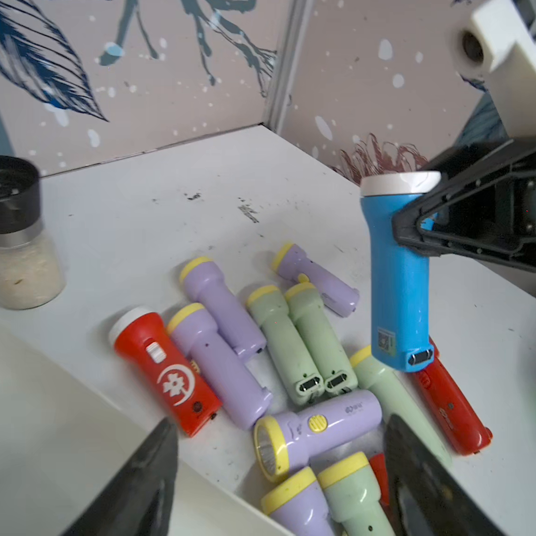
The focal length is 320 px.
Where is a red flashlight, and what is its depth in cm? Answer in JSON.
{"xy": [138, 338], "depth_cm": 28.6}
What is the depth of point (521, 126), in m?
0.196
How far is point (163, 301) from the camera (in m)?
0.368
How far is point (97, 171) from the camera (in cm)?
50.4
